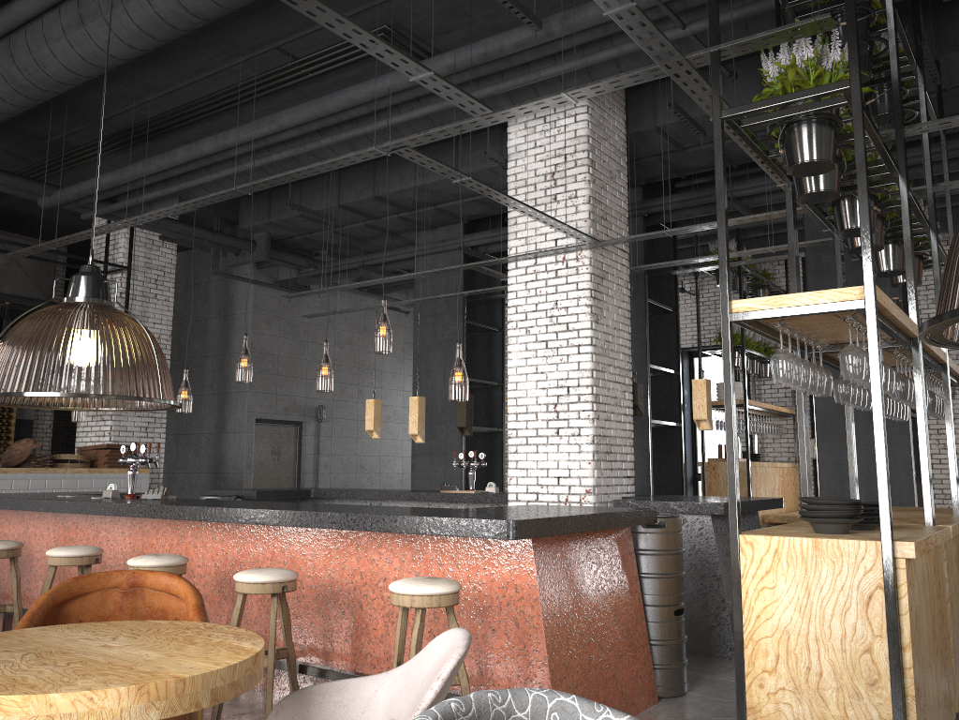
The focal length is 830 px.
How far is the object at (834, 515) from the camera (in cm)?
352.9
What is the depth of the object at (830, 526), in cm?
352.5
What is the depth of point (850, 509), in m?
3.50
